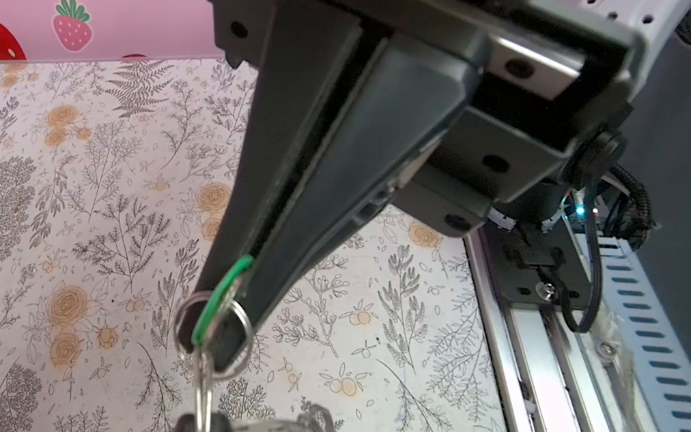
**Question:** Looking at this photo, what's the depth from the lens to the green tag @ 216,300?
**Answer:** ~9.6 cm.

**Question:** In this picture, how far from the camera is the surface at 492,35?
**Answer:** ~11.7 cm.

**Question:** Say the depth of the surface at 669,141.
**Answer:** ~58.2 cm.

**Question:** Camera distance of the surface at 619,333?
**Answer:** ~44.6 cm.

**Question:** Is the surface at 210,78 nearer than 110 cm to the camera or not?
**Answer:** Yes.

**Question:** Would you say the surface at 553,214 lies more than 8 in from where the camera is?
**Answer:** Yes.

